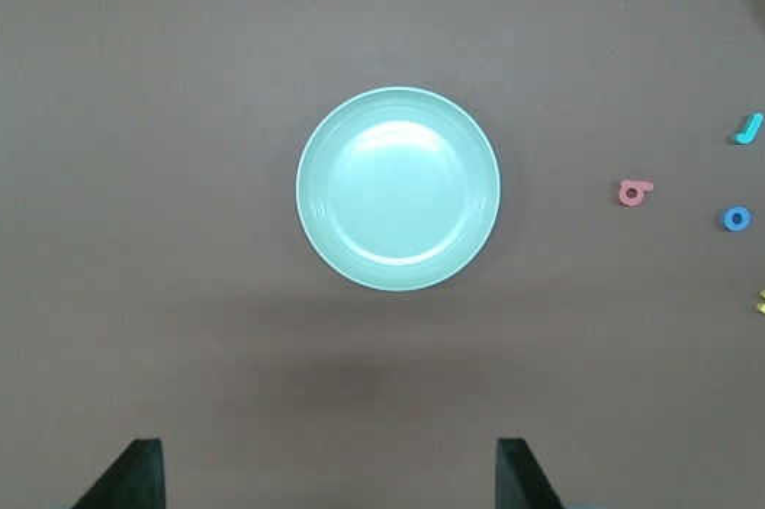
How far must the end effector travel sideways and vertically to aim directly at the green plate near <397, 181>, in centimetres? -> 3.9 centimetres to the right; 8.3 centimetres up
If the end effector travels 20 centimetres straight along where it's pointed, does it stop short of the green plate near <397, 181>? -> yes
